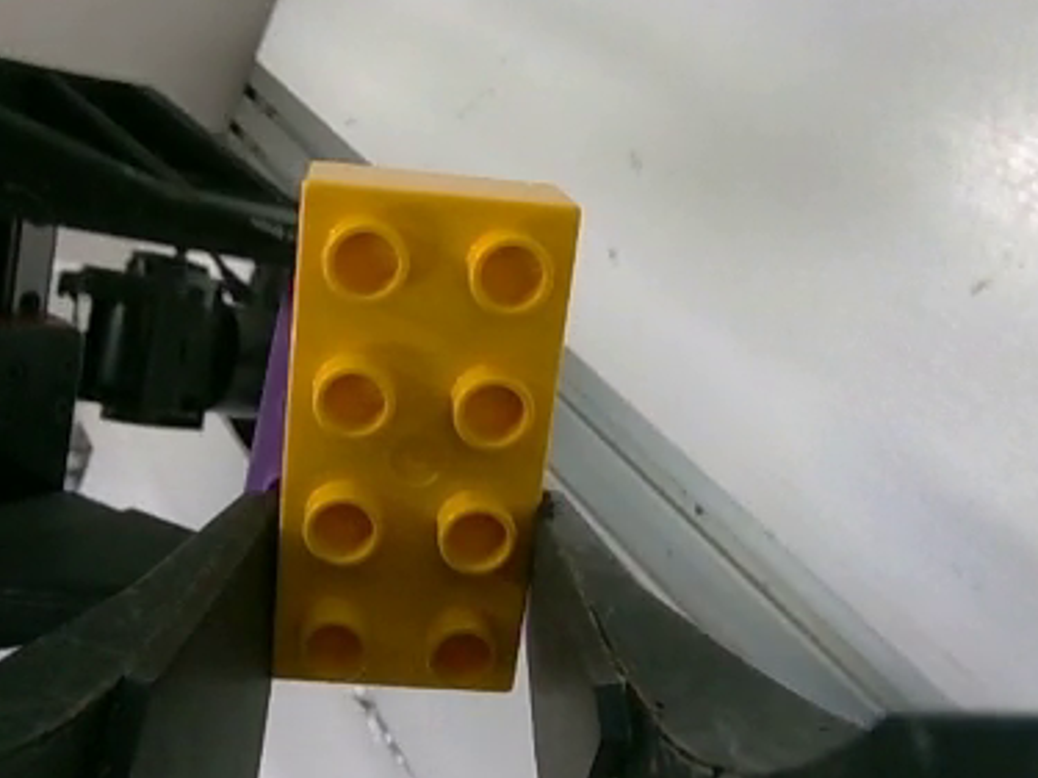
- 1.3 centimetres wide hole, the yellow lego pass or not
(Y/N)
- N
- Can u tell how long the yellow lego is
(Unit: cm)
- 6.1 centimetres
